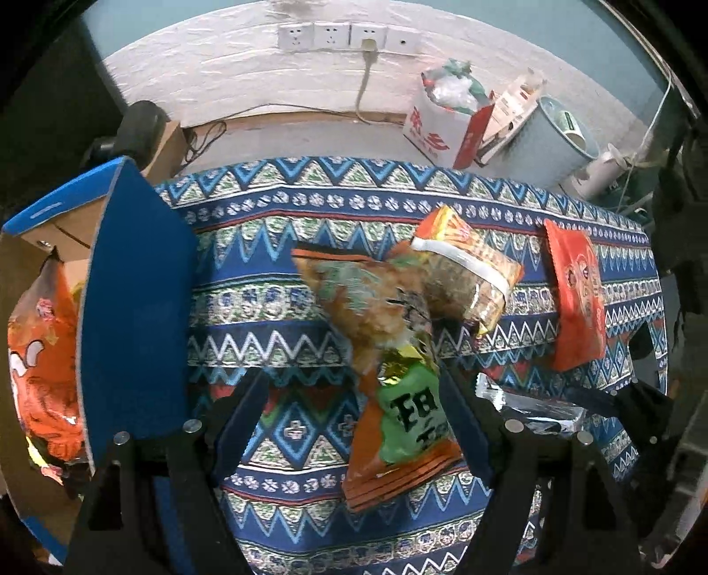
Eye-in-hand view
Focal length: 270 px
Operator: how far away is the spot at pixel (x=277, y=134) from the camera in this shot
Answer in m.
Robot: 0.679 m.
Operator: Need the closer of the spot at pixel (x=195, y=132) and the spot at pixel (x=462, y=471) to the camera.
Robot: The spot at pixel (x=462, y=471).
Operator: I'm trying to tell which is farther from the camera, the spot at pixel (x=466, y=200) or the spot at pixel (x=269, y=313).
Robot: The spot at pixel (x=466, y=200).
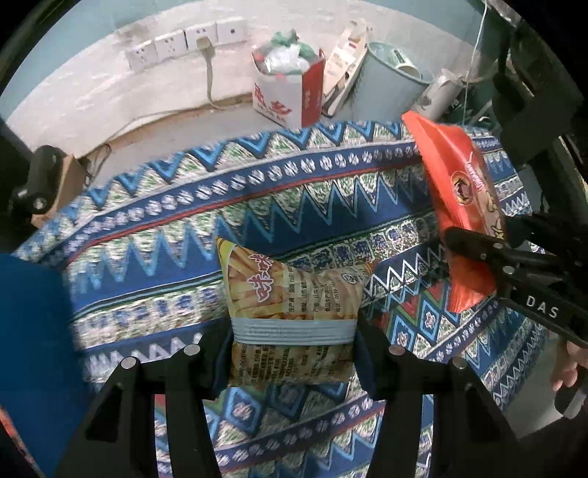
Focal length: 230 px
Operator: how far away is the spot at pixel (x=201, y=82) from the camera in this shot
Answer in m.
Robot: 0.526 m.
Operator: Need the closer of the spot at pixel (x=268, y=114) and the spot at pixel (x=299, y=249) to the camera.
Robot: The spot at pixel (x=299, y=249).
Operator: I'm trying to tell which is farther from the camera, the spot at pixel (x=221, y=183) or the spot at pixel (x=146, y=311).
Robot: The spot at pixel (x=221, y=183).
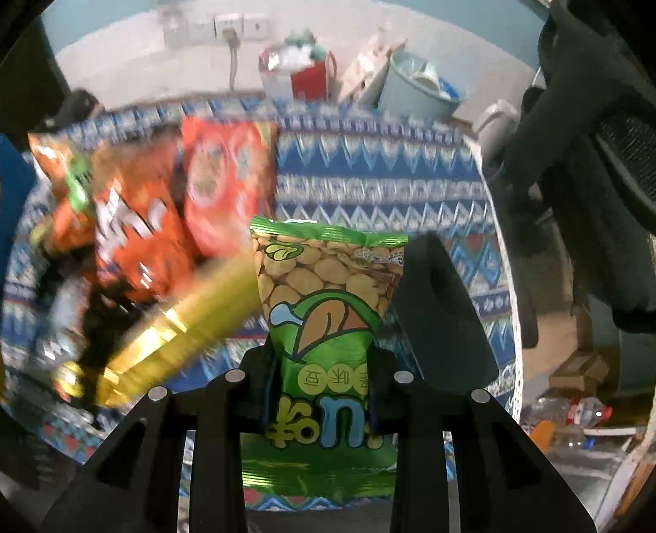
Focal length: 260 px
Operator: how far away is the spot at pixel (x=448, y=129) from the camera in this shot
Answer in m.
Robot: 0.279 m.
Operator: Need the closer of the spot at pixel (x=491, y=338) and the spot at pixel (x=470, y=146) to the camera.
Robot: The spot at pixel (x=491, y=338).
Operator: I'm trying to tell which is farther from the camera, the spot at pixel (x=414, y=390) or the spot at pixel (x=328, y=240).
Robot: The spot at pixel (x=328, y=240).
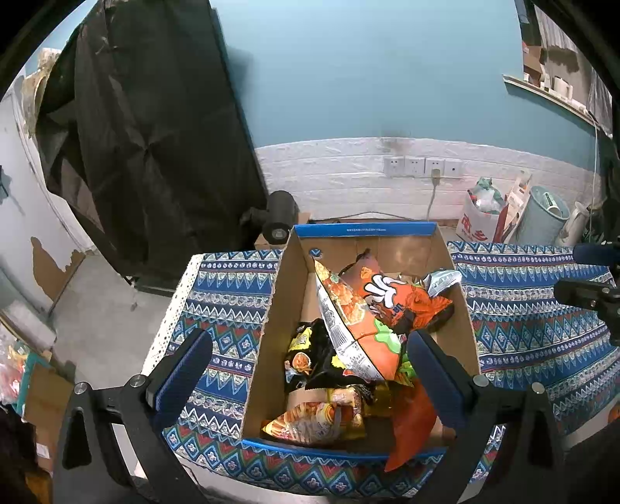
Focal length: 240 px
Operator: how far away is the spot at pixel (x=194, y=267) from the camera in this shot
Answer in m.
Robot: 0.502 m.
Operator: Need the closer of the spot at pixel (x=157, y=251) and the spot at pixel (x=484, y=317) to the camera.
Robot: The spot at pixel (x=484, y=317).
Operator: I'm trying to tell which is farther from the camera, the spot at pixel (x=484, y=330) or the spot at pixel (x=376, y=86).
Robot: The spot at pixel (x=376, y=86).
